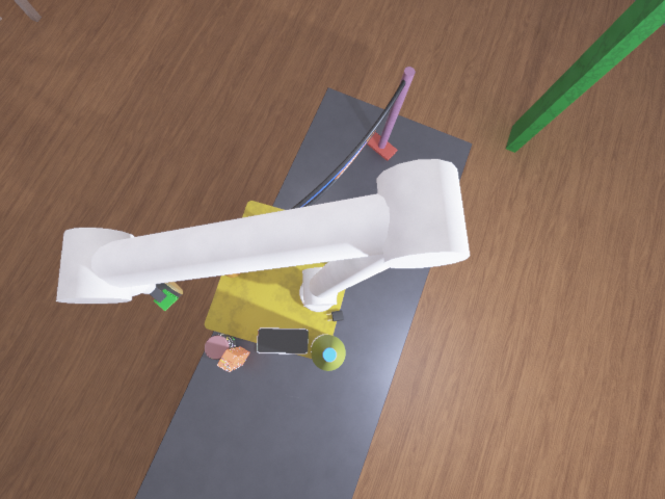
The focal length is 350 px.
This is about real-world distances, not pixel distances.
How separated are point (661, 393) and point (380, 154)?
7.224ft

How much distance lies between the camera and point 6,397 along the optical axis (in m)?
1.823

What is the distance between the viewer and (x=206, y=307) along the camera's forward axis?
198.1 centimetres

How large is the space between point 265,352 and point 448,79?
2215 mm

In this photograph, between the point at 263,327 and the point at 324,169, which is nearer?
the point at 263,327

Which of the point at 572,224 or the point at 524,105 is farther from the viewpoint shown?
the point at 524,105

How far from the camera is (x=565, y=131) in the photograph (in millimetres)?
2371

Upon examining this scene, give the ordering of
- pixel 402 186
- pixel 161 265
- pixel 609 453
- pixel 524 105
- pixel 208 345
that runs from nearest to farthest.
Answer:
1. pixel 402 186
2. pixel 161 265
3. pixel 208 345
4. pixel 609 453
5. pixel 524 105

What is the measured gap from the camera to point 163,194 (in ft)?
6.927

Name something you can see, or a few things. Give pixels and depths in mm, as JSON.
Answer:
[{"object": "phone", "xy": [283, 341], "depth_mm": 1111}, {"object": "jar", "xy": [218, 345], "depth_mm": 1007}, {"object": "bottle", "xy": [327, 351], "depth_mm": 820}]

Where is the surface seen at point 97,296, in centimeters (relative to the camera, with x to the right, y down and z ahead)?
(-32.1, 6.5, 48.2)

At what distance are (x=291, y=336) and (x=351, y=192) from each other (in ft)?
1.738

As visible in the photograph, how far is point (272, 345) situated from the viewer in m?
1.106

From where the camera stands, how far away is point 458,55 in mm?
2457

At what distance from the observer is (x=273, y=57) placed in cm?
236.6

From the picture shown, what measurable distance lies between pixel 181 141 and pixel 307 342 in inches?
66.23

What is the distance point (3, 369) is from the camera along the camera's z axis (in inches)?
72.87

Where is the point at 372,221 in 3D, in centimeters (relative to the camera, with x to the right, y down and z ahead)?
(4.3, -2.9, 37.7)
